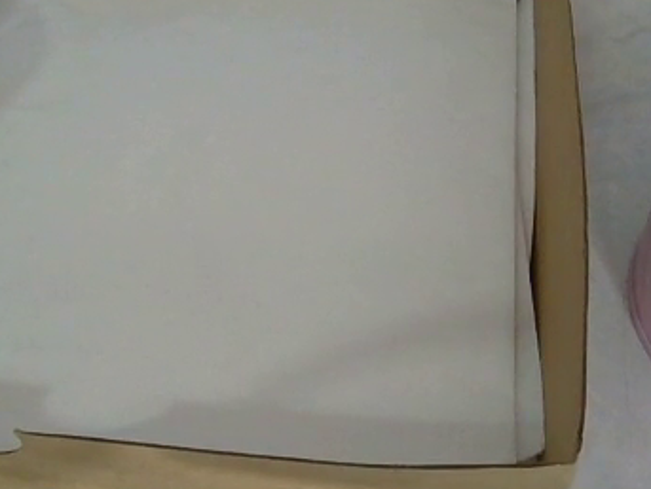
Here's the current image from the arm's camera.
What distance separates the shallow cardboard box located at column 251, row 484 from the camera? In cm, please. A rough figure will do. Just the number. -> 12
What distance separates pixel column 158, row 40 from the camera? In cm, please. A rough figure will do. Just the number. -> 25
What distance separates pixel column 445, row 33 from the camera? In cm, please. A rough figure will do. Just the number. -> 24
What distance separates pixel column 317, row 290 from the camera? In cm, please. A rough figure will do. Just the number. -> 17
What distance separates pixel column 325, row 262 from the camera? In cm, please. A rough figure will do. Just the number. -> 17
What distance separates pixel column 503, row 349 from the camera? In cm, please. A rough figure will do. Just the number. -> 15
